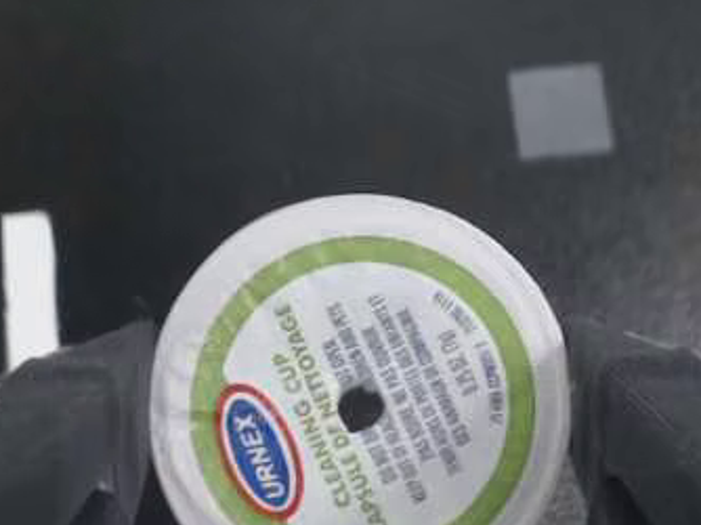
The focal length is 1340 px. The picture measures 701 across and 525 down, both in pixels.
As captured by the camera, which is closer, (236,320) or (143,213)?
(236,320)

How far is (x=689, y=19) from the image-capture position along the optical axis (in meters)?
0.273

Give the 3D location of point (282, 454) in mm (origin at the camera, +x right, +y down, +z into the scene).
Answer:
(-7, 19, 129)

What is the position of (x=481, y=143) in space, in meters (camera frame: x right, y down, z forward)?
(0.026, -0.024, 0.268)

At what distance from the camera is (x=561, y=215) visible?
264mm

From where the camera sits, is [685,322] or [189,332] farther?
[685,322]

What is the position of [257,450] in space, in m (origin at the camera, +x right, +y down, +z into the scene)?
(-0.009, 0.018, 0.130)

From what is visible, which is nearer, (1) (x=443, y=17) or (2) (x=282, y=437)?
(2) (x=282, y=437)

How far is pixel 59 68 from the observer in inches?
10.81

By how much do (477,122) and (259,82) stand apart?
0.148 ft

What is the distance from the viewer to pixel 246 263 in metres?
0.131

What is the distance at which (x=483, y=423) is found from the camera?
0.127 m

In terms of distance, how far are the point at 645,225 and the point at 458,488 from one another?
146 mm

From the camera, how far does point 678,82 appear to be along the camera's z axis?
0.269 m

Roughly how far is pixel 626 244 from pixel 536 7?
5.3cm

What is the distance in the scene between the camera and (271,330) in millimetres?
130

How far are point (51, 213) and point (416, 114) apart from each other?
75 mm

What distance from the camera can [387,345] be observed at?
0.422ft

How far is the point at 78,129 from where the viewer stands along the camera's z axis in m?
0.271

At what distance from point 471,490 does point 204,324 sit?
0.030 meters

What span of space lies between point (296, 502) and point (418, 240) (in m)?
0.028
